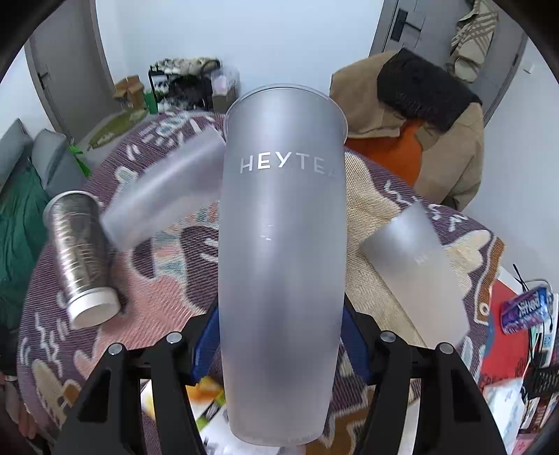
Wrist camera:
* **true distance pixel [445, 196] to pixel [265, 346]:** 66.1 centimetres.
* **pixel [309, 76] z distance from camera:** 113.1 centimetres.
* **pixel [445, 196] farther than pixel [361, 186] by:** 23.6 centimetres.
